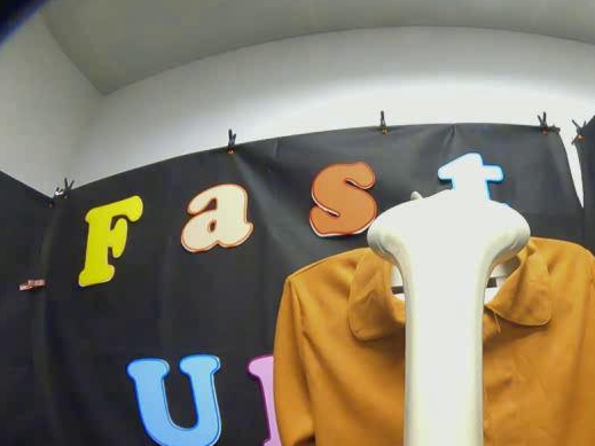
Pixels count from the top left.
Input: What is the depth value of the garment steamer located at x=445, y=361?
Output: Around 0.116 metres.
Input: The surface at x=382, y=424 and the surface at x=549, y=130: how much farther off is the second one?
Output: Around 0.757 metres deeper.
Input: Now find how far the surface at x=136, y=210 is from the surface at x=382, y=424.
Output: They're about 1.119 metres apart.
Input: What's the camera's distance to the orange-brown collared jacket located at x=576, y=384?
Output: The camera is 0.270 metres from the orange-brown collared jacket located at x=576, y=384.
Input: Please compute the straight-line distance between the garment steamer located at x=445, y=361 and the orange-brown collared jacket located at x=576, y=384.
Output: Best guess: 0.304 metres.
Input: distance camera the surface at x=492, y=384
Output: Roughly 0.307 metres.
